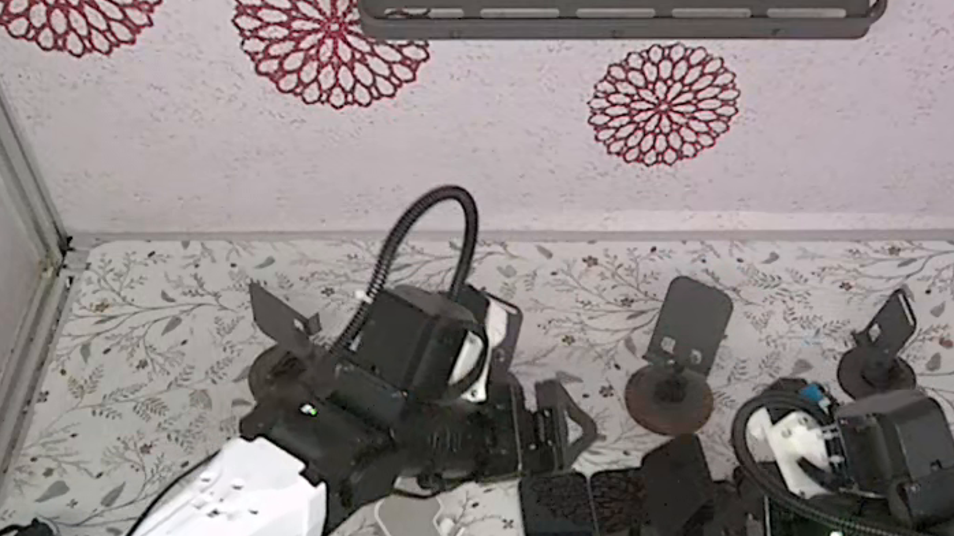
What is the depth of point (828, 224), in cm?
128.6
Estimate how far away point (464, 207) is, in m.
0.701
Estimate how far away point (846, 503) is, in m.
0.691
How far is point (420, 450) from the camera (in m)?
0.671
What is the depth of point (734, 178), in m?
1.234
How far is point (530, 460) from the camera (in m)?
0.720
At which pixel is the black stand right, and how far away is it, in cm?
(895, 319), 103.5 cm
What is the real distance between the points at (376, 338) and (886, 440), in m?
0.328
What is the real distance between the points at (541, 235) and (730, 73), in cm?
29.7
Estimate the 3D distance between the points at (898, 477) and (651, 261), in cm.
61.9
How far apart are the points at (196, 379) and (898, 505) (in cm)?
75.4
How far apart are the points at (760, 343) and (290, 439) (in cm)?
70.2
